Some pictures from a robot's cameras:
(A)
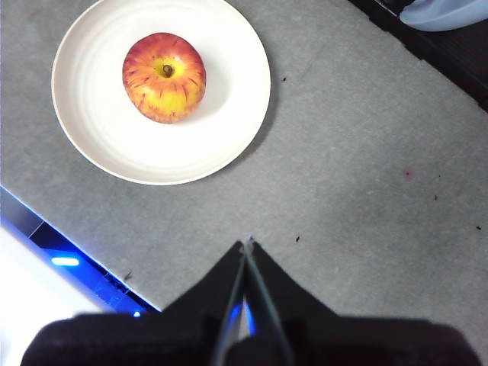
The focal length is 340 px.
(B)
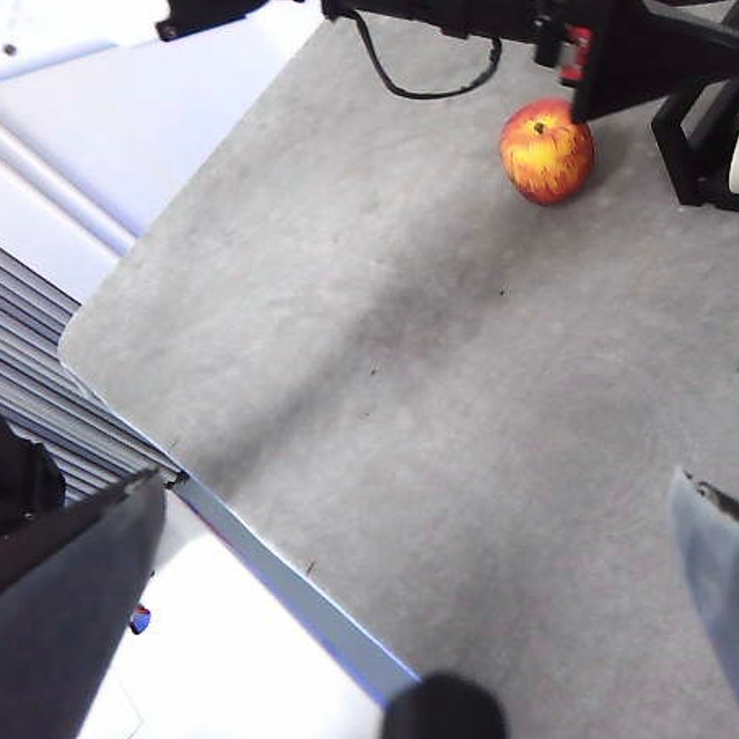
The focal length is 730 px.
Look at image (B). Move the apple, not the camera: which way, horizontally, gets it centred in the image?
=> left
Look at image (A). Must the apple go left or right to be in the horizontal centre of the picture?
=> right
